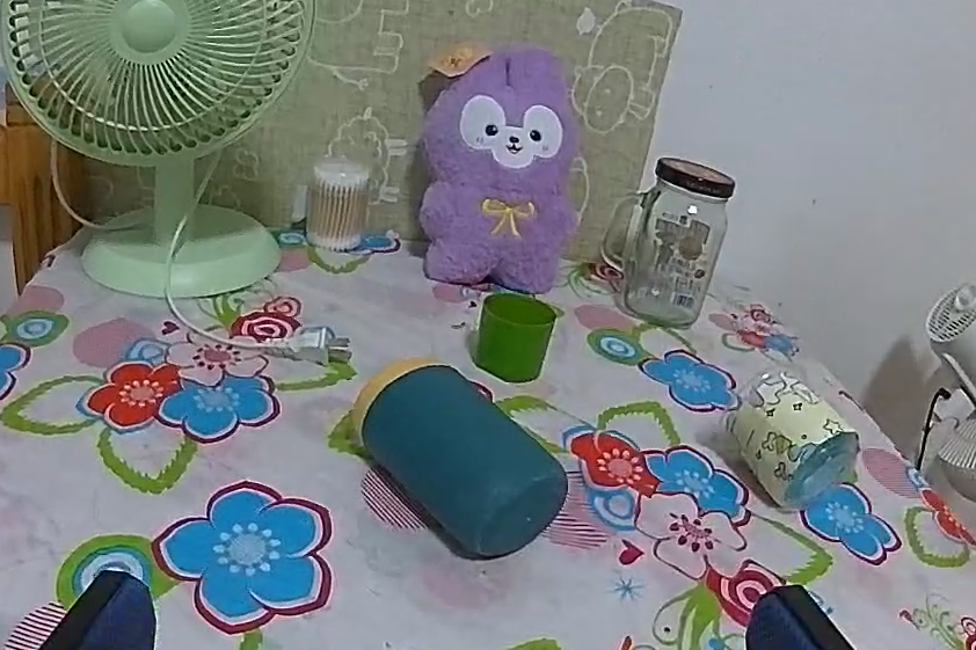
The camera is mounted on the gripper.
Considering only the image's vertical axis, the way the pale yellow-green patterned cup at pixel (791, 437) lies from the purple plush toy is down.
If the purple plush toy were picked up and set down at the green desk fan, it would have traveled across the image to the left.
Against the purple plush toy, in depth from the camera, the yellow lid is closer.
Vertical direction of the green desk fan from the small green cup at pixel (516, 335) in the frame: up
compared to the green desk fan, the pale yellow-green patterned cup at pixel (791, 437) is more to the right in this shot.
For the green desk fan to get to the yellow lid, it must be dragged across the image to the right.
